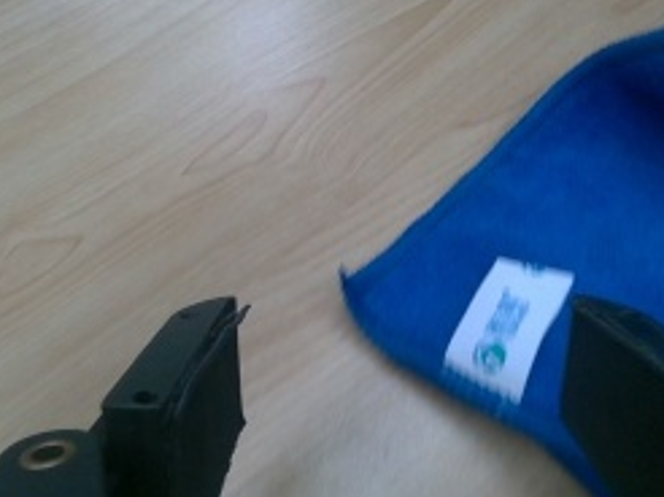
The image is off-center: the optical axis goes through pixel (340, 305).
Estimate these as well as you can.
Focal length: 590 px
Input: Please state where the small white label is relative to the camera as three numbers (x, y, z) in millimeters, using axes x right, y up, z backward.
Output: (47, 3, -156)
